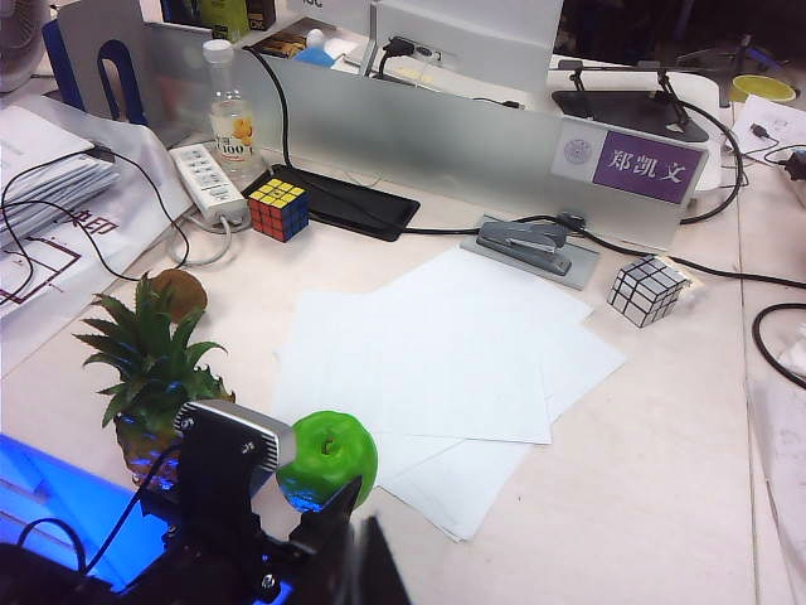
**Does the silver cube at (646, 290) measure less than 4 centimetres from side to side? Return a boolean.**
False

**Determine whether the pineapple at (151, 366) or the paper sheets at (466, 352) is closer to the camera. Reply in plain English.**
It's the pineapple.

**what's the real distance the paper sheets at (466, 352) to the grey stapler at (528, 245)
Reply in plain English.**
My estimate is 20.4 centimetres.

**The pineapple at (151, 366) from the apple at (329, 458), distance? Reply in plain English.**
Somewhere around 14.5 centimetres.

